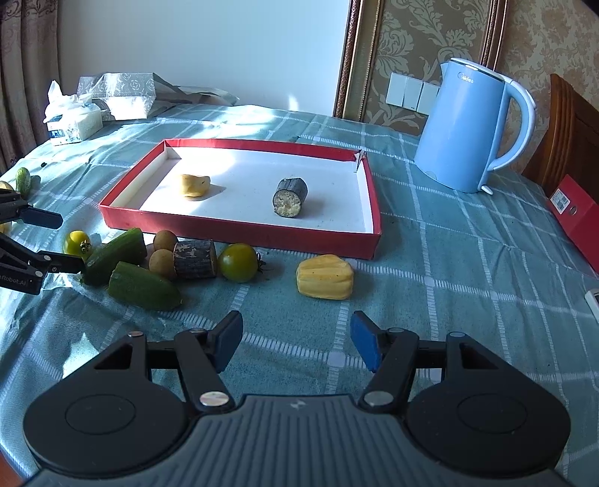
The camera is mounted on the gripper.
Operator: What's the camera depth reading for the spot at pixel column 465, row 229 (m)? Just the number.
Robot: 0.347
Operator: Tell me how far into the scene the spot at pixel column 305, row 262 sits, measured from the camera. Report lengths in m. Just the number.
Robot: 0.251
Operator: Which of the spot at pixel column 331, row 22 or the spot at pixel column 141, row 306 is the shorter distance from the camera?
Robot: spot at pixel column 141, row 306
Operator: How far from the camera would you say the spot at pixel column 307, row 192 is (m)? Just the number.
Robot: 0.327
